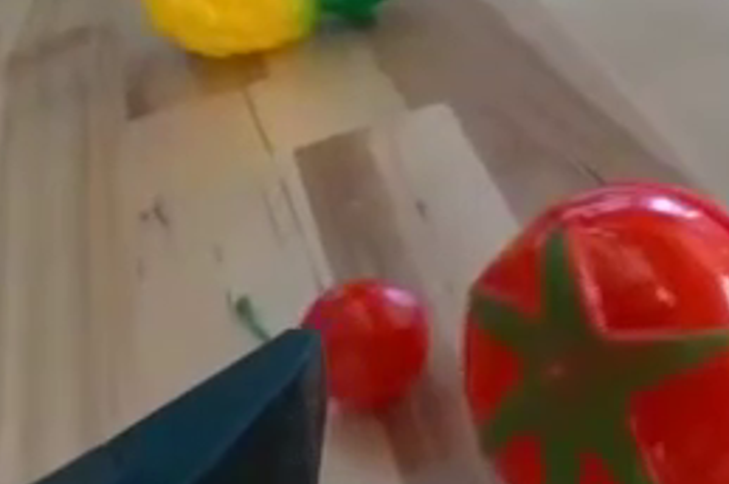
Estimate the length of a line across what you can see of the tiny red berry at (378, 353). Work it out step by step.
Actual span ~ 2.5 cm
Opposite edges: (352, 279), (396, 404)
Span in the image = sqrt((396 - 352)**2 + (404 - 279)**2) = 133 px
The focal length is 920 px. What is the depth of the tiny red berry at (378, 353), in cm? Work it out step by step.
Distance = focal length * actual span / span in the image = 920 * 2.5 / 133 = 17.3 cm
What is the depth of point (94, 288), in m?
0.22
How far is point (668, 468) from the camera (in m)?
0.12
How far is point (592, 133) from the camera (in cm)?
23.5
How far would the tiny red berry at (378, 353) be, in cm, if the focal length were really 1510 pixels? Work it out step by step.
Distance = focal length * actual span / span in the image = 1510 * 2.5 / 133 = 28.4 cm
